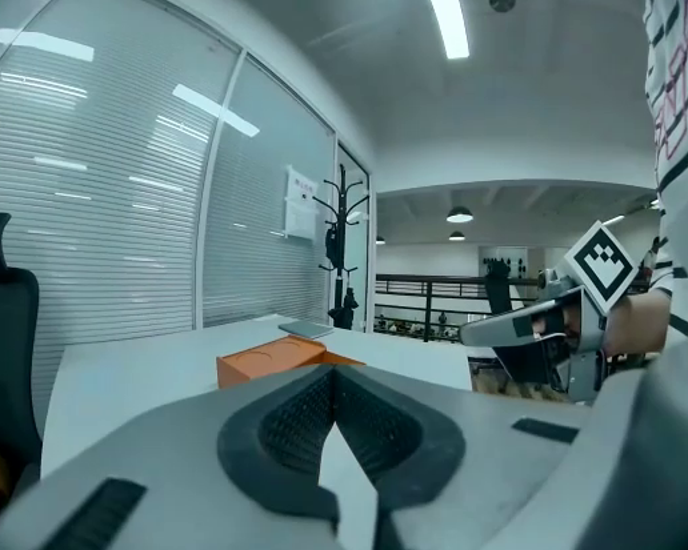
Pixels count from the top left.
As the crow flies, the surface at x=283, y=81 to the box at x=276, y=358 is 172.1 cm.
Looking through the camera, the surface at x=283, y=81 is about 106.4 cm away.
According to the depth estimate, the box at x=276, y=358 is 45.4 cm from the camera.
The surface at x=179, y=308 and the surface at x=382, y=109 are 357.8 cm apart.
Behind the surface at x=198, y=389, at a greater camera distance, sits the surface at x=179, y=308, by 32.6 cm.
